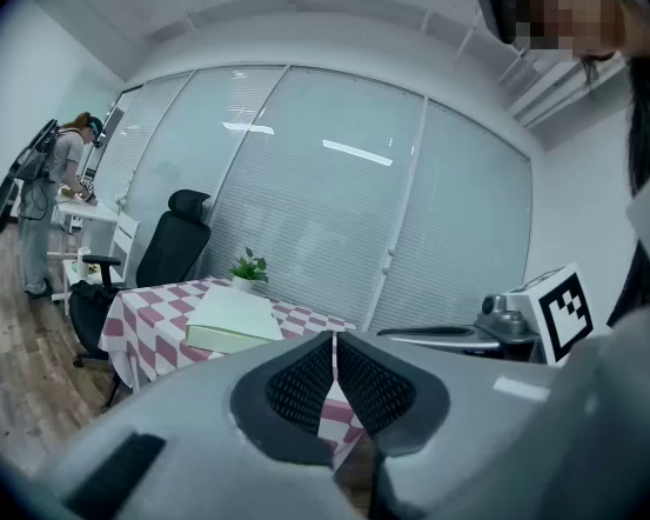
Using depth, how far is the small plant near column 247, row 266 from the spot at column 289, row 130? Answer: 88.0 centimetres
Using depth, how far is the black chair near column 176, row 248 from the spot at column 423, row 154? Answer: 156.5 centimetres
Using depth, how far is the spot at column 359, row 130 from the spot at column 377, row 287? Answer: 96.4 centimetres
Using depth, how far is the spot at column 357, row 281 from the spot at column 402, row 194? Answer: 56.2 centimetres
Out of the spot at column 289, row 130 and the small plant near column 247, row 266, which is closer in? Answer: the small plant near column 247, row 266
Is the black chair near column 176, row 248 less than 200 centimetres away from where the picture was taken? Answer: yes
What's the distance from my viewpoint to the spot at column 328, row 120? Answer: 93.7 centimetres
